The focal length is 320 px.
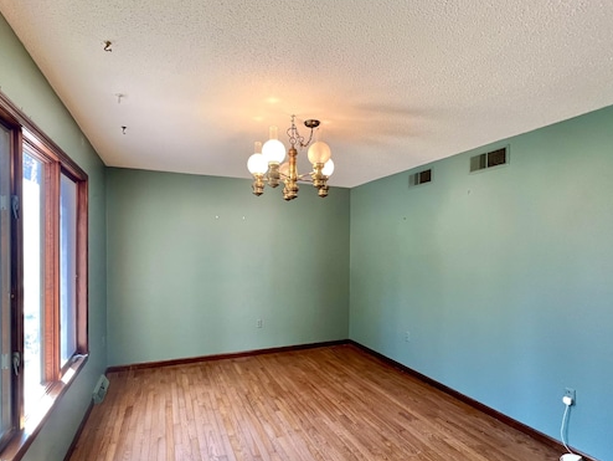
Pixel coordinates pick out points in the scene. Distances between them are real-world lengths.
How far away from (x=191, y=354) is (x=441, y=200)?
3.60 m

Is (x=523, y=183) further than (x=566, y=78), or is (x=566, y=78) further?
(x=523, y=183)

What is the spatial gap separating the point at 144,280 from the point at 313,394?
2462 millimetres

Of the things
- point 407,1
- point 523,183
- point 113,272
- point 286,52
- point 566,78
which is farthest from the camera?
point 113,272

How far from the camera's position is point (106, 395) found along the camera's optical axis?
3060 millimetres

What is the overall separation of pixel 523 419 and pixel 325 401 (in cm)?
169

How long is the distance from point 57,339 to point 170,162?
7.14 ft

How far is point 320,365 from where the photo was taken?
4096 millimetres

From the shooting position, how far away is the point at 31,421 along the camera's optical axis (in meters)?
1.56

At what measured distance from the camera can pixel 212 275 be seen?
4241mm

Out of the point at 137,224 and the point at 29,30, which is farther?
the point at 137,224

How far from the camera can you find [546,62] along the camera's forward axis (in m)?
1.82

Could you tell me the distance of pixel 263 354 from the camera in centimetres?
445

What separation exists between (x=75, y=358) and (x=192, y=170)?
7.90 feet

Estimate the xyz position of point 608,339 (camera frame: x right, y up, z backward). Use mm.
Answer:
(2085, -770, -2301)

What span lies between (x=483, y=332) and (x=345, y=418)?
61.0 inches

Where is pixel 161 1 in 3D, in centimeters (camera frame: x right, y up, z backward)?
(-57, 89, -131)

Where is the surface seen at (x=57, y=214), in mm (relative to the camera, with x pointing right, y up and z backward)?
(-1763, 108, -2187)

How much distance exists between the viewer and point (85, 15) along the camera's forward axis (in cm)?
136

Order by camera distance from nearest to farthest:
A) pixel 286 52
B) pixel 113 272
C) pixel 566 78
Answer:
pixel 286 52, pixel 566 78, pixel 113 272

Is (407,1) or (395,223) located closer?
(407,1)

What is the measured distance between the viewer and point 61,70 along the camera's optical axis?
69.3 inches

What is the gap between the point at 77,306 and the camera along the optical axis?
2.74m
